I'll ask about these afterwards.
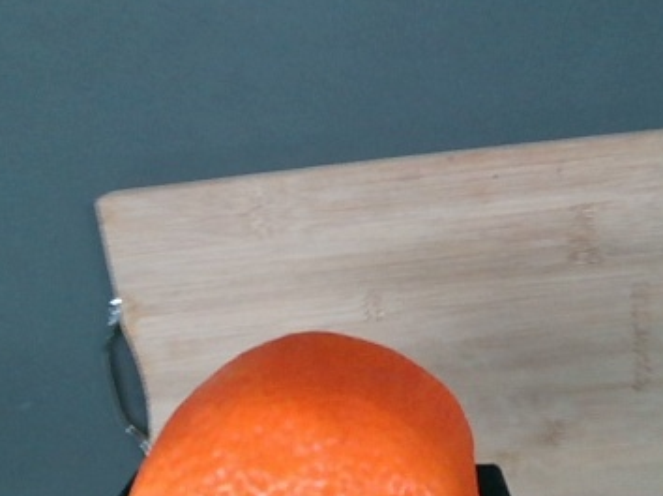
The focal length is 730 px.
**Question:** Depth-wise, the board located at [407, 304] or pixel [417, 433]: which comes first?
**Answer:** pixel [417, 433]

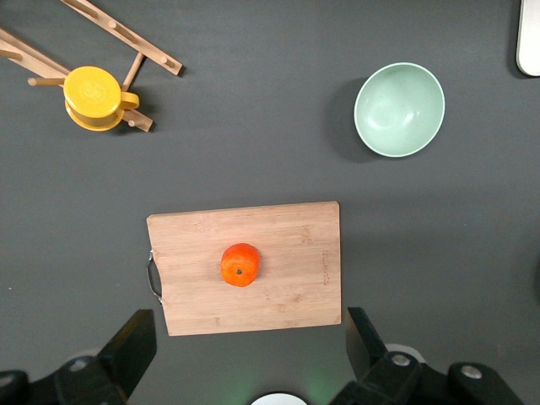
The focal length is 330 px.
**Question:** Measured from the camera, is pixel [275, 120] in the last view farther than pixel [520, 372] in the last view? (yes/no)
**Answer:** no

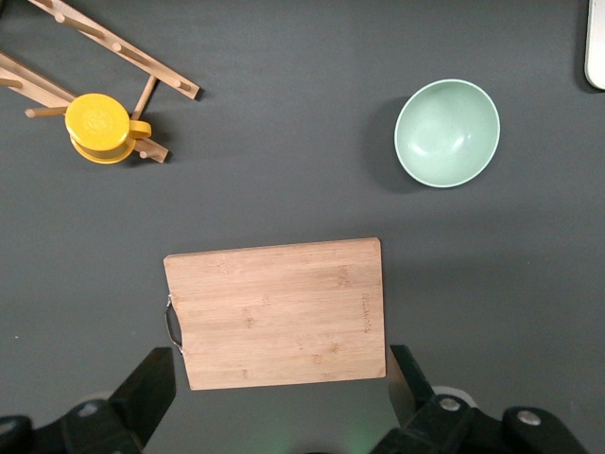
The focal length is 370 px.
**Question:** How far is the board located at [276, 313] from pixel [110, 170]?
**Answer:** 331 millimeters

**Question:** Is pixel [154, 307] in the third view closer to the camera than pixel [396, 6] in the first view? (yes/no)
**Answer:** no

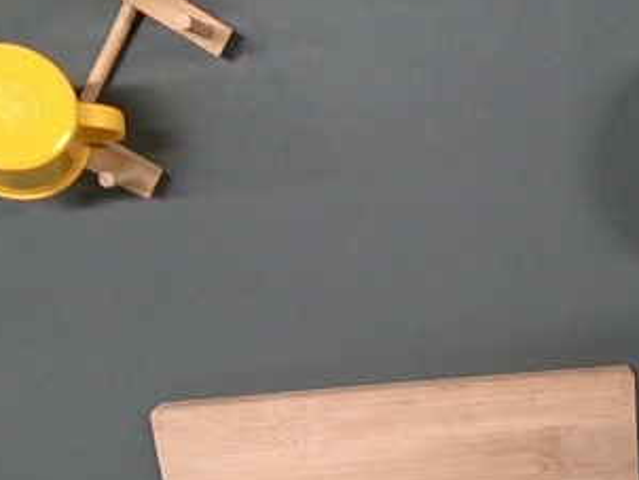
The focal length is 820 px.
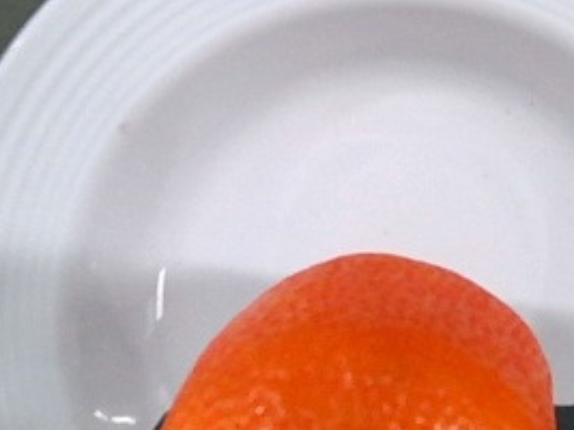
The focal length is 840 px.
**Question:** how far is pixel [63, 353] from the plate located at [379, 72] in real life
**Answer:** 104 millimeters

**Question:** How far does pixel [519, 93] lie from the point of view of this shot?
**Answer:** 199 millimeters

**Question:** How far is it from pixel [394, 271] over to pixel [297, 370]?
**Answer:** 30 millimeters

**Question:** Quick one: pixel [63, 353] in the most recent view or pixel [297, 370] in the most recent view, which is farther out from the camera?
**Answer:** pixel [63, 353] in the most recent view

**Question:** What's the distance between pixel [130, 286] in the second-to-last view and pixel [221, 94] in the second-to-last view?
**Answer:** 144 millimeters

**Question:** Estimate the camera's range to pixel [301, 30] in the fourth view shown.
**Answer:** 543 millimeters

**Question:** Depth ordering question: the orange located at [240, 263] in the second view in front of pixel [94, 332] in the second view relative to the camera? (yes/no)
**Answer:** yes

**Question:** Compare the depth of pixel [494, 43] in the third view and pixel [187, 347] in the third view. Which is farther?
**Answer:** pixel [187, 347] in the third view

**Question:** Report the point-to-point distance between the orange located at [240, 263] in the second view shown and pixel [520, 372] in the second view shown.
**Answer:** 632 millimeters

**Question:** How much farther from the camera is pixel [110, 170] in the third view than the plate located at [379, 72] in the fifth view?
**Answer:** 337 millimeters

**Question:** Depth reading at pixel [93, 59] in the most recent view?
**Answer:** 199 millimeters

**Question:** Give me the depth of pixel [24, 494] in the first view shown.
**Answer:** 490 millimeters

